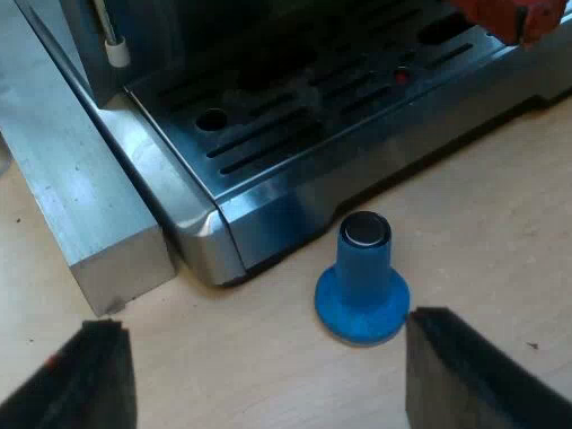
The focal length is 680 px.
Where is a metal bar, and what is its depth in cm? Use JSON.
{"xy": [40, 139], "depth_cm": 41.2}
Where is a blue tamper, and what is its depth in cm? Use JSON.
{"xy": [363, 282], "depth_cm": 33.3}
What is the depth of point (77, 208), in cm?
37.5
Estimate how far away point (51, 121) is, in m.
0.422
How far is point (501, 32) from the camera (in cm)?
22.6
